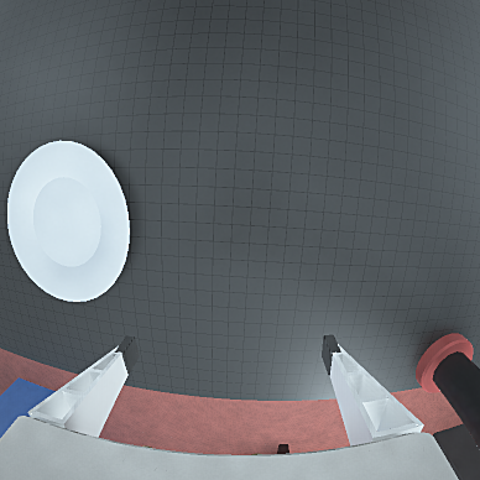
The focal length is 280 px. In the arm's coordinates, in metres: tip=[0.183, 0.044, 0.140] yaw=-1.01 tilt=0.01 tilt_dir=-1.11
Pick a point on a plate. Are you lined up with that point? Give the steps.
Plate: pixel (68, 222)
Where the gripper would land: (236, 275)
Error right in the picture ≈ -0.177 m
Error up in the picture ≈ 0.063 m
Picture right, in the arm's axes = (cos(yaw), sin(yaw)) = (cos(-1.01), sin(-1.01)) = (0.532, -0.847)
Picture up, in the arm's axes = (-sin(yaw), cos(yaw)) = (0.847, 0.532)
Move = error right · picture right + error up · picture up = -0.177 · (0.532, -0.847) + 0.063 · (0.847, 0.532) = (-0.041, 0.183) m
Goal = tip + move = (0.183, 0.044) + (-0.041, 0.183) = (0.142, 0.227) m
Length of the move = √((-0.041)² + 0.183²) = 0.188 m
Lined up (within 0.02 m)? 0.188 ≥ 0.02, so no
